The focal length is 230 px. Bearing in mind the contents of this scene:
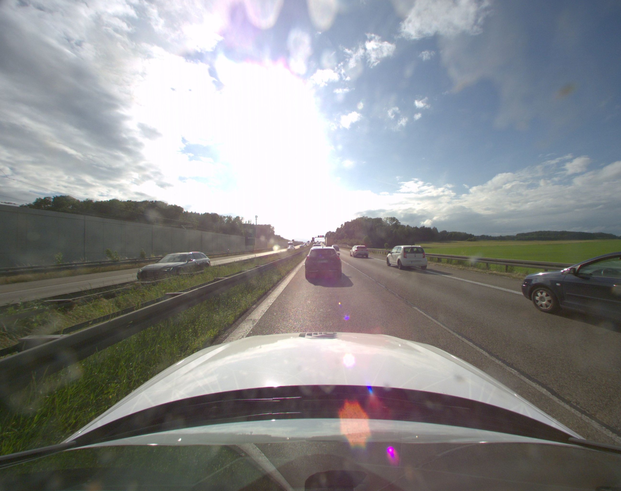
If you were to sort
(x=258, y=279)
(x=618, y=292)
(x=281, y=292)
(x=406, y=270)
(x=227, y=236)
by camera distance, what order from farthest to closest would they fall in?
(x=227, y=236), (x=406, y=270), (x=258, y=279), (x=281, y=292), (x=618, y=292)

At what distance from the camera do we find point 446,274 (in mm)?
11622

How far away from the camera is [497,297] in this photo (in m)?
6.45

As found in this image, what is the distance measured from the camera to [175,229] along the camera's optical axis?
4085 centimetres

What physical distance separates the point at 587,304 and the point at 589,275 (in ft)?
1.75

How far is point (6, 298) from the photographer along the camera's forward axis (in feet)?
28.7

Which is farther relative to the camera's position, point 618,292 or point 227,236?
point 227,236

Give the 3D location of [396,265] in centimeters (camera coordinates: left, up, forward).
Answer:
(-574, -153, 1640)

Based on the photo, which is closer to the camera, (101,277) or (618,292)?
(618,292)

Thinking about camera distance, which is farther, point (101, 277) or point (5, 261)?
point (5, 261)

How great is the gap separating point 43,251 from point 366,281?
2927 cm

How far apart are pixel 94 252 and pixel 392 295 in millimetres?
33001

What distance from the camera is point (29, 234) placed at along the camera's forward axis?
20.2m

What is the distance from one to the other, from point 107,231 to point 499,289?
3685cm

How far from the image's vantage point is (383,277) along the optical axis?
10552 millimetres

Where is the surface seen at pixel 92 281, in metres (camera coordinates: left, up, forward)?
(12.50, -2.09, 13.08)

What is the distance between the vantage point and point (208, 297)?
481cm

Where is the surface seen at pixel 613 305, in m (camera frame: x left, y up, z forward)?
(-5.04, -1.02, 3.93)

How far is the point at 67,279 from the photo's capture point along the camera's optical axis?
49.0 feet

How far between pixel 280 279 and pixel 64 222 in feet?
87.6

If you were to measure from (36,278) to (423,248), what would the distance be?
25.0 meters

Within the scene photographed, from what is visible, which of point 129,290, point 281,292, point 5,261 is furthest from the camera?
point 5,261

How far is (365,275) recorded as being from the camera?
11.5 m
